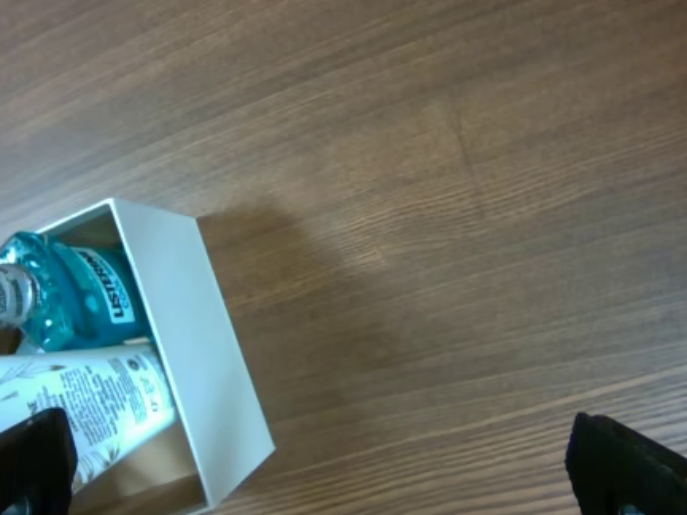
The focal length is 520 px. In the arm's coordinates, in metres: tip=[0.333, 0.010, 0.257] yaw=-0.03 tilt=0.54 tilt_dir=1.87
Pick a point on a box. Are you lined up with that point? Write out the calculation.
Box: pixel (182, 472)
Where the gripper would land: (410, 329)
Offset right in the picture ≈ -0.171 m
Offset up in the picture ≈ -0.111 m
Picture right, in the arm's axes = (cos(yaw), sin(yaw)) = (cos(-0.03), sin(-0.03)) = (1.000, -0.030)
Picture up, in the arm's axes = (-sin(yaw), cos(yaw)) = (0.030, 1.000)
Move = offset right × picture right + offset up × picture up = -0.171 × (1.000, -0.030) + (-0.111) × (0.030, 1.000) = (-0.174, -0.106) m
Goal = tip + move = (0.333, 0.010) + (-0.174, -0.106) = (0.159, -0.096) m
Distance to move = √((-0.174)² + (-0.106)²) = 0.204 m
Lined up (within 0.02 m)? 0.204 ≥ 0.02, so no
